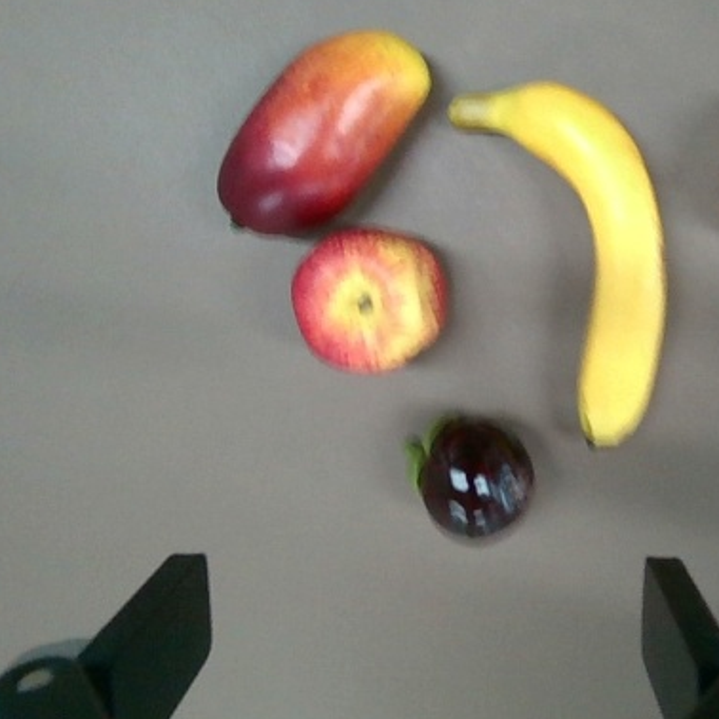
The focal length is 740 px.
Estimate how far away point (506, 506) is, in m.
0.363
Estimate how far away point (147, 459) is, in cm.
42.7
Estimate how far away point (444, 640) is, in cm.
42.3
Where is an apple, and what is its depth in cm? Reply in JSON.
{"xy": [371, 295], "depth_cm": 33.9}
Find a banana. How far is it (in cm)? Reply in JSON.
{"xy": [569, 130], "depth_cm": 35.0}
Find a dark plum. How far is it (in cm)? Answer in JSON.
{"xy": [472, 470], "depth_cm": 36.1}
